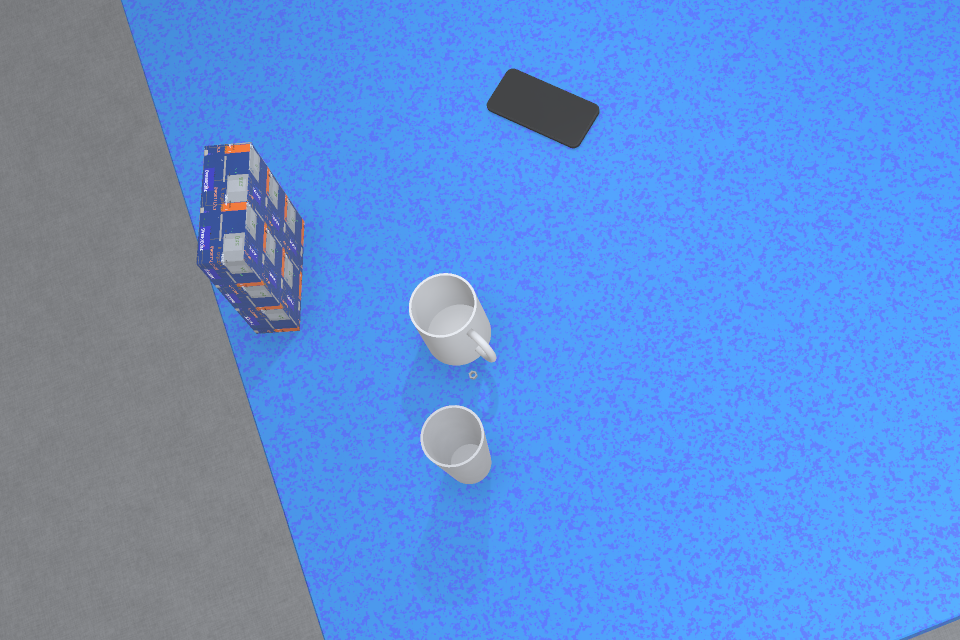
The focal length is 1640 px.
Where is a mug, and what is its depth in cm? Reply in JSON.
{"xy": [448, 314], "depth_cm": 210.0}
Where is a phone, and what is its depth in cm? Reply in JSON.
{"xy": [543, 108], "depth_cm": 217.9}
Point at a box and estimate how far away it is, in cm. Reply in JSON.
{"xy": [250, 238], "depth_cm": 195.1}
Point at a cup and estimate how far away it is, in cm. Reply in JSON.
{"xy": [457, 443], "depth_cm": 202.1}
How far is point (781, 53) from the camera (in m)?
2.15
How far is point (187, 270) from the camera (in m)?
3.24
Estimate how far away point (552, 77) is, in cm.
220.3
